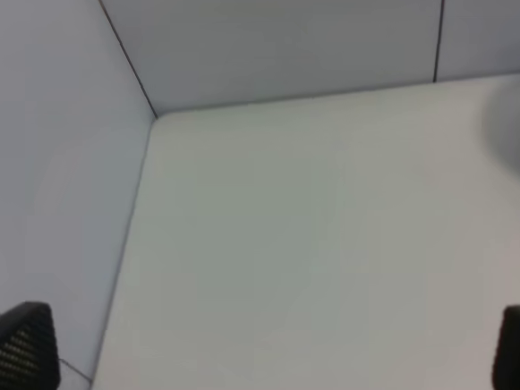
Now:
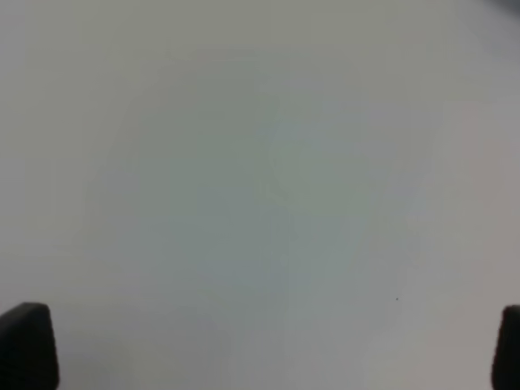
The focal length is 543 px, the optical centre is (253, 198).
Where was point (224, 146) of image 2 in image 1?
[337, 348]
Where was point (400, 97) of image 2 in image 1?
[471, 287]
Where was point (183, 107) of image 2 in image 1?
[301, 316]
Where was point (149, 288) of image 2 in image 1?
out of view
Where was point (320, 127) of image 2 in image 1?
[410, 322]
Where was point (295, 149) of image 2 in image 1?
[393, 345]
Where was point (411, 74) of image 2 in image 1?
[477, 263]
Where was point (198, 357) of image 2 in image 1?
out of view
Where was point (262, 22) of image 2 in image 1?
[349, 229]
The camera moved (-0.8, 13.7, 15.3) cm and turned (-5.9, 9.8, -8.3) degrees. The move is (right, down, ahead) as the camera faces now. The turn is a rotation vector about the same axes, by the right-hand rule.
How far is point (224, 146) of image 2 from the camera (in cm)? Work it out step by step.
Same point in image 1: (337, 348)
Lens distortion: small
Without the rotation = (337, 348) rotated by (5.9, -9.8, 8.3) degrees = (225, 292)
Parallax in y = 292 - 146 = 146 px
Pixels from centre = 292 - 198 = 94 px
Depth = (focal length × move down - pixels from centre × move ahead) / parallax = (543 × 13.7 - 94 × 15.3) / 146 = (7439.1 - 1438.2) / 146 = 6000.9 / 146 = 41.1 cm
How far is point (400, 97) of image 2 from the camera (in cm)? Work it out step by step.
Same point in image 1: (471, 287)
Lens distortion: small
Without the rotation = (471, 287) rotated by (5.9, -9.8, 8.3) degrees = (357, 250)
Parallax in y = 250 - 97 = 153 px
Pixels from centre = 250 - 198 = 52 px
Depth = (focal length × move down - pixels from centre × move ahead) / parallax = (543 × 13.7 - 52 × 15.3) / 153 = (7439.1 - 795.6) / 153 = 6643.5 / 153 = 43.4 cm
